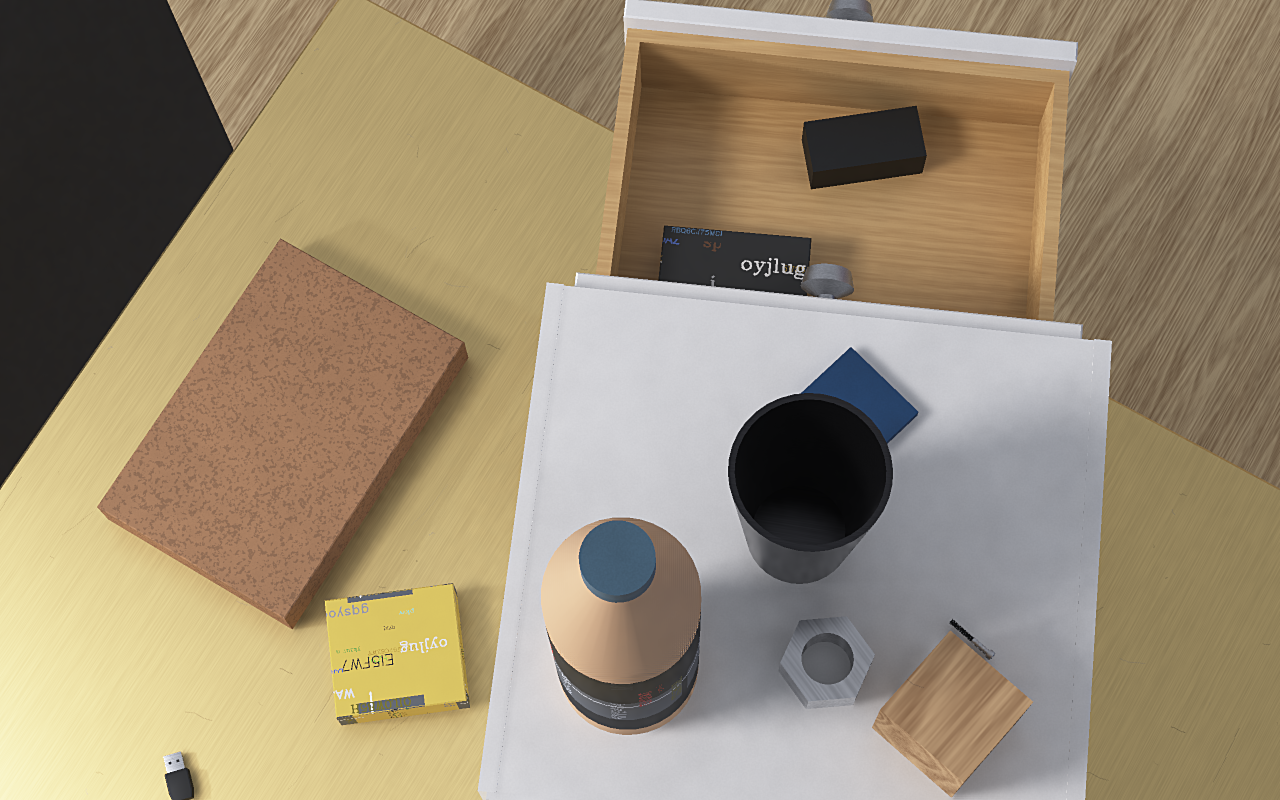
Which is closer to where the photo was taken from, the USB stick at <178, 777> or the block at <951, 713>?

block

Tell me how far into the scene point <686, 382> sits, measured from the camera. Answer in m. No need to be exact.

1.2

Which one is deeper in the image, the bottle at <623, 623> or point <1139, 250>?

point <1139, 250>

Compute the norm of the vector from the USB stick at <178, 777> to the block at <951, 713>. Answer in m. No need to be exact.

0.7

